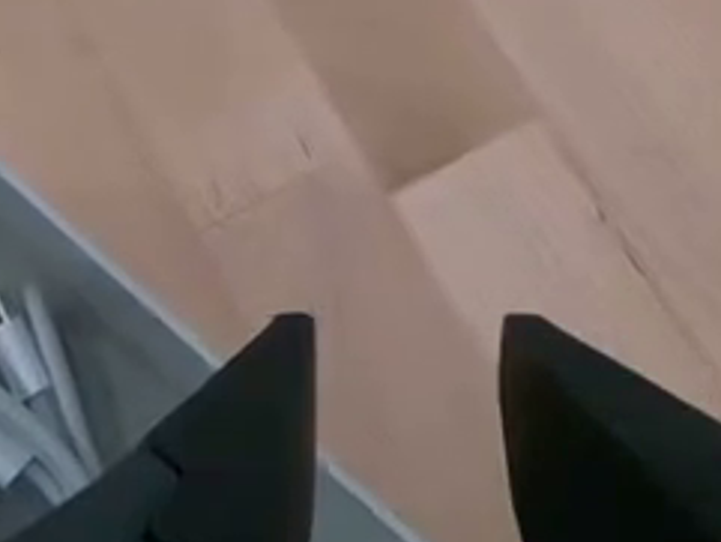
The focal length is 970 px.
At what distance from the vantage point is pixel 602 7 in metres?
0.266

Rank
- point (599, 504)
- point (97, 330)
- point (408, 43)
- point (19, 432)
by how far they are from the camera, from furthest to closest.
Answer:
1. point (408, 43)
2. point (97, 330)
3. point (19, 432)
4. point (599, 504)

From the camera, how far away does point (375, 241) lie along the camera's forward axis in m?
0.247

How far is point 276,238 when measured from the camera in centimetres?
24.5

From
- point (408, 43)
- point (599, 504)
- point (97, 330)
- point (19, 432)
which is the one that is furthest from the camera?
point (408, 43)

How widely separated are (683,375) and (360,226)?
0.286 ft

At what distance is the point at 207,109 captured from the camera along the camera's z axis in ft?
0.827

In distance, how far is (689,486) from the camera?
2.72 inches

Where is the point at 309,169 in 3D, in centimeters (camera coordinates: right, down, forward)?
(-1.3, -2.6, 25.0)

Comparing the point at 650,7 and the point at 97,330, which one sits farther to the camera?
the point at 650,7

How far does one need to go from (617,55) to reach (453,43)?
0.147 feet

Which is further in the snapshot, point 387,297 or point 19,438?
point 387,297

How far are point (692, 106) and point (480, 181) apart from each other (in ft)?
0.204

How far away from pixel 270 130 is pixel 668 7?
115mm

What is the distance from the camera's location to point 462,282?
24.6cm

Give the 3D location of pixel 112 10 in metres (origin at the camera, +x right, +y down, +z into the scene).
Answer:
(-0.067, -0.070, 0.257)

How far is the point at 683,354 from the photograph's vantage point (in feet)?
0.806

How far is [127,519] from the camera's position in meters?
0.062

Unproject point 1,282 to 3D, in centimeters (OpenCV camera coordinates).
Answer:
(-8.7, 0.3, 23.6)

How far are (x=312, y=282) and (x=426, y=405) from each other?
4.0cm

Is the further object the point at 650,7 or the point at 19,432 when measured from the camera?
the point at 650,7

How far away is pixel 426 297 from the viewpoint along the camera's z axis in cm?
24.5
